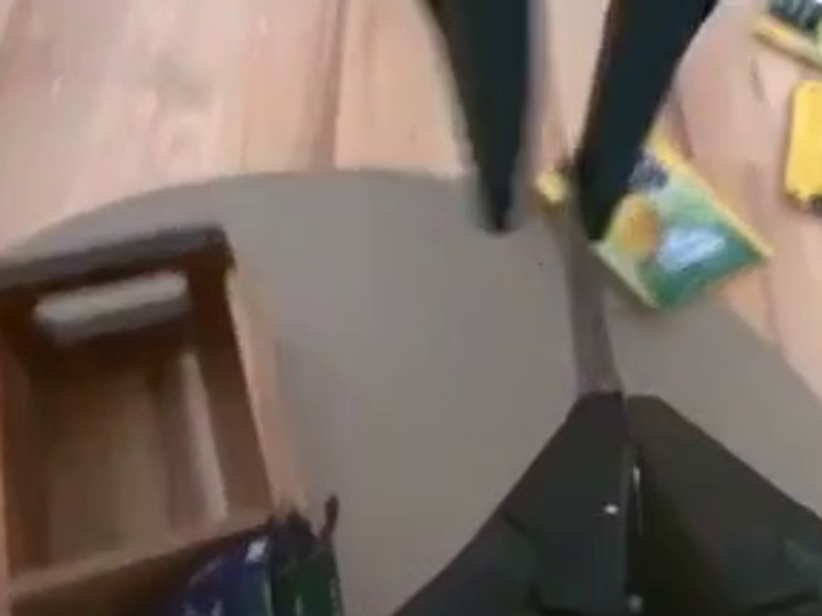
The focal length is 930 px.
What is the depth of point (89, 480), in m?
0.272
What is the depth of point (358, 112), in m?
0.377
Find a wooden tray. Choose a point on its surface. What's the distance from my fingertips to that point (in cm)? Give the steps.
Where the fingertips would meet: pixel (624, 437), depth ≈ 10.9 cm
Wooden tray: pixel (127, 449), depth ≈ 27.9 cm
Ahead = object depth − fingertip depth = 27.9 − 10.9 = 17.0 cm
Right of the fingertips ≈ -13.4 cm
Down from the fingertips ≈ 3.3 cm
Straight-line distance = √(ahead² + right² + down²) = √(17.0² + (-13.4)² + 3.3²) = 21.9 cm
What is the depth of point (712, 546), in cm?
6.9
